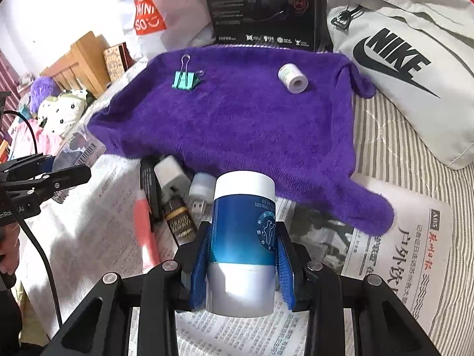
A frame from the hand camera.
How do the white-capped blue bottle located at 240,270 and the roll located at 291,77 compare, which is closer to the camera?
the white-capped blue bottle

Does the white-capped blue bottle located at 240,270 measure wider than 49 millimetres across? Reply YES or NO.
NO

Could you estimate how far the clip located at 185,80 is from the camera?
274 millimetres

